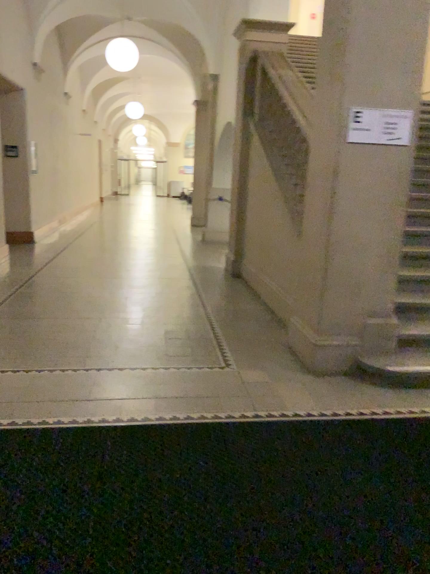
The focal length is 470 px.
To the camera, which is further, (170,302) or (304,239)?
(170,302)

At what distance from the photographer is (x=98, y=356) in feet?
11.5

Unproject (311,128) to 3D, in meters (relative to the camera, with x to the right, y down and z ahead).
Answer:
(0.70, -1.11, 3.44)

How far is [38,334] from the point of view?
3939 mm

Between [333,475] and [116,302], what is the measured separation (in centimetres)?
312

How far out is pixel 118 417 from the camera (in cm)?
267

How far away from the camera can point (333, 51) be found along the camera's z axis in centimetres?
308

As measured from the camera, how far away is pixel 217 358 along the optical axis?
3582 mm

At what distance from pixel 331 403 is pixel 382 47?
2.28 metres

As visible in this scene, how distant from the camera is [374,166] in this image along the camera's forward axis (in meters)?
3.19

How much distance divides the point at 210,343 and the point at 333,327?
1036 mm

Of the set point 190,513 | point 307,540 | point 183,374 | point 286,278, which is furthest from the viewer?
point 286,278

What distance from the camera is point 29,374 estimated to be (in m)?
3.18

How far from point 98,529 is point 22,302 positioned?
3386 millimetres

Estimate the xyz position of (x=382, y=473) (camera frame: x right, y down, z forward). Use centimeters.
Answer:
(82, 93, 229)

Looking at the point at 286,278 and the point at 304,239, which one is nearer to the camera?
the point at 304,239

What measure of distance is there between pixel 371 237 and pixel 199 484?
2.04m

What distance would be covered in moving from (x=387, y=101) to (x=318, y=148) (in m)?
0.53

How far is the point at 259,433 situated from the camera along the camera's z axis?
2.59 meters

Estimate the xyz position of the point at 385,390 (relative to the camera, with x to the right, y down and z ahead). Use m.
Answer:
(1.14, 0.73, 3.18)

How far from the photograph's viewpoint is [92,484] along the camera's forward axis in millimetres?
2104

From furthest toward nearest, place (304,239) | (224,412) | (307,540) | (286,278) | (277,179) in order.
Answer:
(277,179)
(286,278)
(304,239)
(224,412)
(307,540)

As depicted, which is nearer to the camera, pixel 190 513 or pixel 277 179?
pixel 190 513
